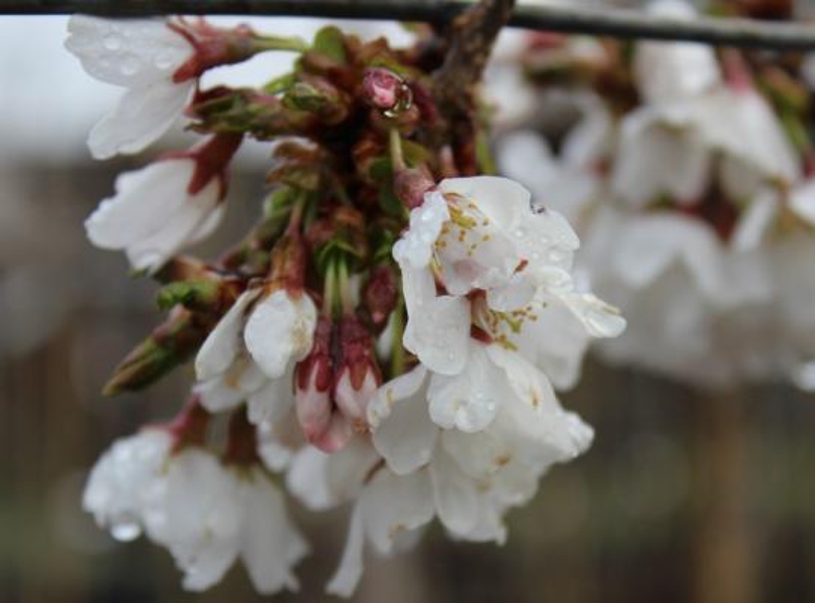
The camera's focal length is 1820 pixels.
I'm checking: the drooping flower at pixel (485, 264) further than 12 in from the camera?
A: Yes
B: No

B: No

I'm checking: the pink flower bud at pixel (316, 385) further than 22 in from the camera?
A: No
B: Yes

A: No

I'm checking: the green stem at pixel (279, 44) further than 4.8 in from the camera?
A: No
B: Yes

B: Yes

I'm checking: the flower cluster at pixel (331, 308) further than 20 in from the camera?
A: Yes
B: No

B: No

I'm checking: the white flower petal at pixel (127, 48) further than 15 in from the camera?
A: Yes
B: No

B: No

